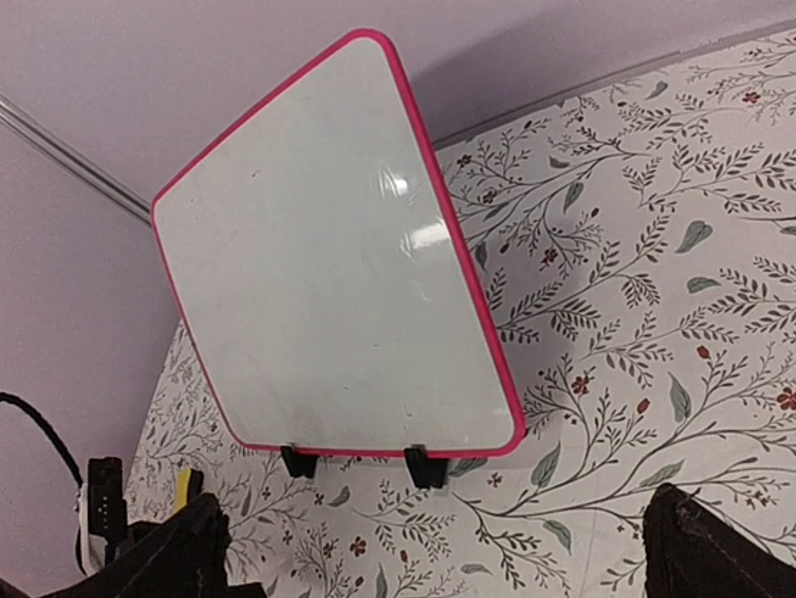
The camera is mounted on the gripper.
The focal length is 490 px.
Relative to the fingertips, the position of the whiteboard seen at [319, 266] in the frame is higher.
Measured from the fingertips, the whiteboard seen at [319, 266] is 0.257 m away.
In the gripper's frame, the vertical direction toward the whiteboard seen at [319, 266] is down.
